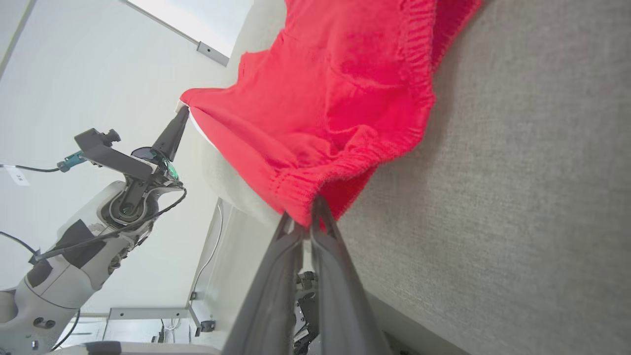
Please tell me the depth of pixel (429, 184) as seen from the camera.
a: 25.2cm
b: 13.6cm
b
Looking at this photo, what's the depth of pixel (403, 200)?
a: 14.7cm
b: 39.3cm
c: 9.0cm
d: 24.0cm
a
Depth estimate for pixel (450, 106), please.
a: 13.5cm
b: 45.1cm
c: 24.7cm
a
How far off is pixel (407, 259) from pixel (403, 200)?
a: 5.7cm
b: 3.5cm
b
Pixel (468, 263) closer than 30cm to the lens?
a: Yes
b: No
a
